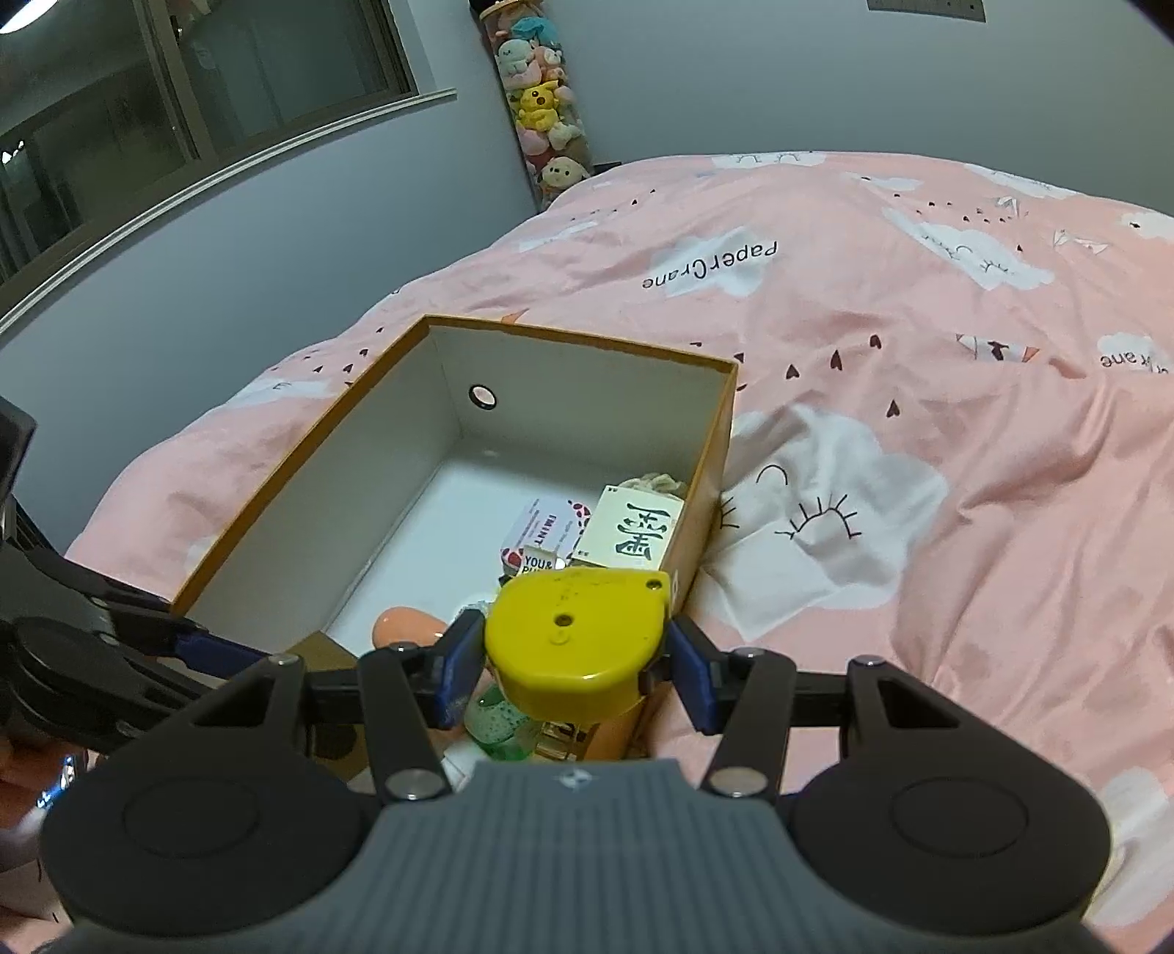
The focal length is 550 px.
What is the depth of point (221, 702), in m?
0.067
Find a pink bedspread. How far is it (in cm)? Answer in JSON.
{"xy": [952, 468], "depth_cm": 28.2}
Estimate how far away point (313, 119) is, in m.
1.258
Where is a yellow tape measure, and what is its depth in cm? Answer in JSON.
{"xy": [572, 637], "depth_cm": 13.3}
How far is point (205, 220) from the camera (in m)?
1.024
